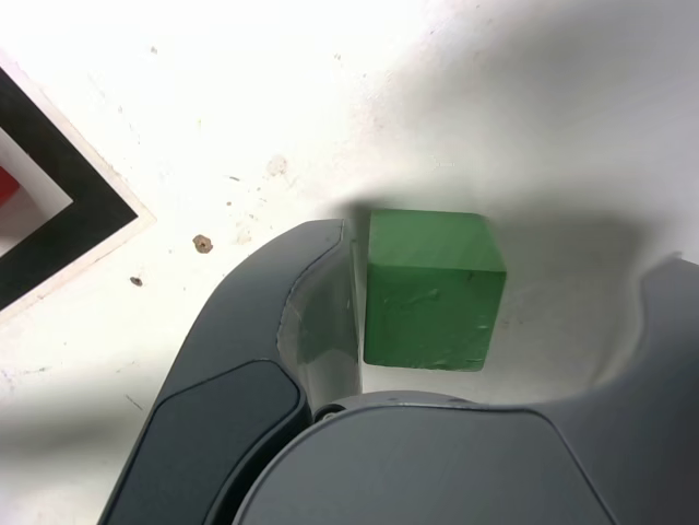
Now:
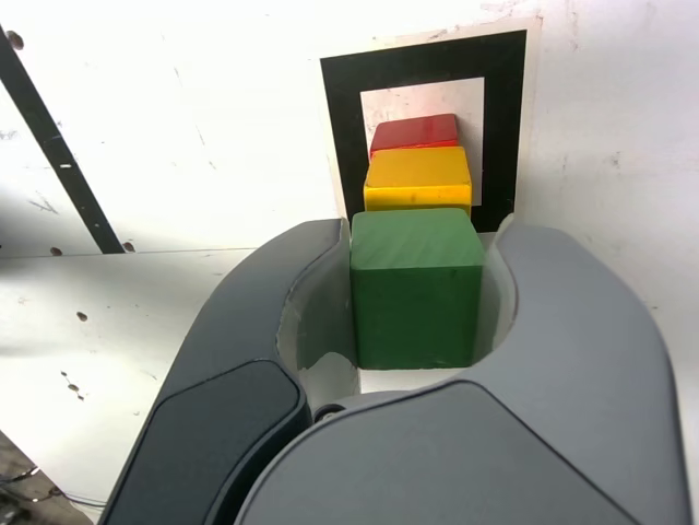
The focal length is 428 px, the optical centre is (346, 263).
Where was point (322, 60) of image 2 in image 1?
out of view
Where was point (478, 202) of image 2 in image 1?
[68, 199]
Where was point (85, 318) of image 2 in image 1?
out of view
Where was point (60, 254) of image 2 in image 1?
out of view
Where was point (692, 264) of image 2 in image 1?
[401, 143]
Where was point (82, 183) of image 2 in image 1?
out of view
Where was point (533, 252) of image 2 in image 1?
moved
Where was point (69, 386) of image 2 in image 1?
out of view
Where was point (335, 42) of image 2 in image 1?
out of view
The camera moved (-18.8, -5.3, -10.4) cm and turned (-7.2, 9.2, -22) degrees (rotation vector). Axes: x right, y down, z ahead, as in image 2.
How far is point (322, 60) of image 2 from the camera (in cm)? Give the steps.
Match in image 1: out of view, so can't triangulate
Estimated depth ≈ 21.3 cm
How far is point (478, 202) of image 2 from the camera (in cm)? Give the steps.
Match in image 1: (68, 199)
Lens distortion: small
Without the rotation = (68, 199) rotated by (7.2, -9.2, 22) degrees = (9, -1)
Parallax in x = 9 − 478 = -469 px
Pixels from centre = 9 − 346 = -337 px
Depth = (focal length × move right − pixels from centre × move ahead) / parallax = (428 × (-18.8) − (-337) × (-10.4)) / (-469) = (-8046.4 − 3504.8) / (-469) = -11551.2 / (-469) = 24.6 cm
